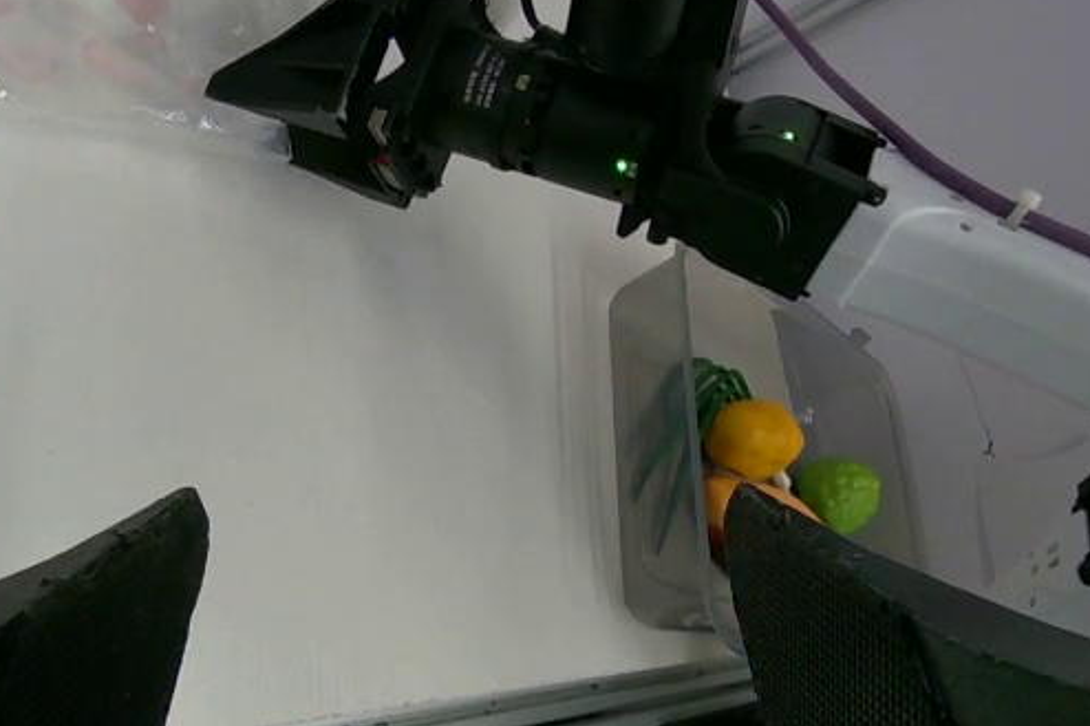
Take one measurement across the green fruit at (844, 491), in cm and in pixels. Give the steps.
Real size ≈ 7.3 cm
Edges: (818, 462), (870, 519)
Size in pixels = √((870 - 818)² + (519 - 462)²) = 77 px
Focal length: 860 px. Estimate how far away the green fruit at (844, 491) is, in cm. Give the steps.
Distance = focal length · real size / size in pixels = 860 · 7.3 / 77 = 81.5 cm
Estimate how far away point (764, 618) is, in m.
0.13
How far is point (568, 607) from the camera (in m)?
0.55
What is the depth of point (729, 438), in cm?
70.0
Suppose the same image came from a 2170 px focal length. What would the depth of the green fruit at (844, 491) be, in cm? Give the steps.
Distance = focal length · real size / size in pixels = 2170 · 7.3 / 77 = 205.7 cm
